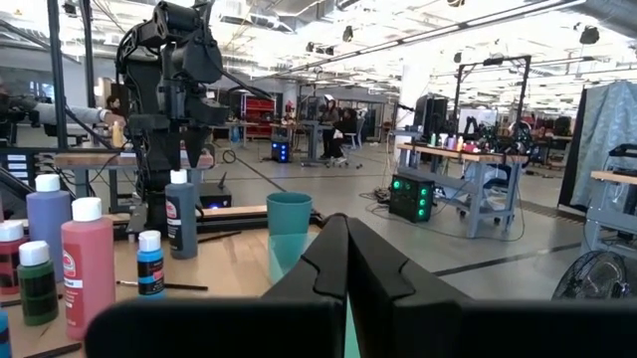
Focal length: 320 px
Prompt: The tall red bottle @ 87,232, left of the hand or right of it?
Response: left

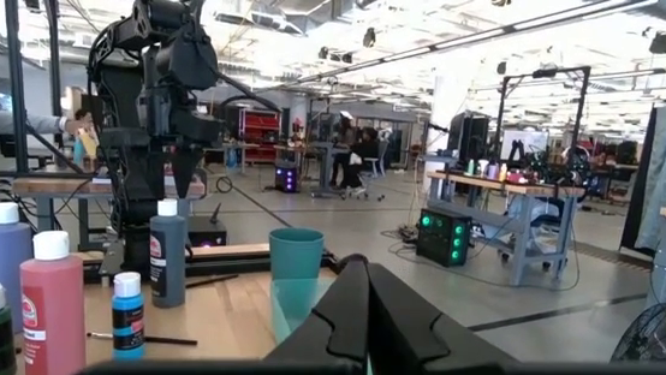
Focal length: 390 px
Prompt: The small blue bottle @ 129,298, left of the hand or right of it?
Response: left

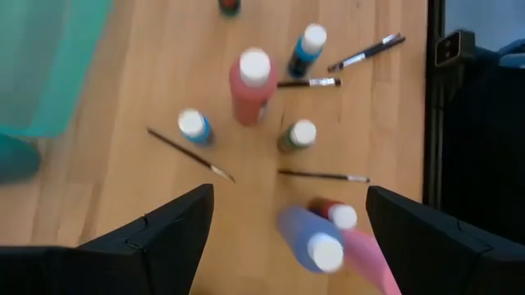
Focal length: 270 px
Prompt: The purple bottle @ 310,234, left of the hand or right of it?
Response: right

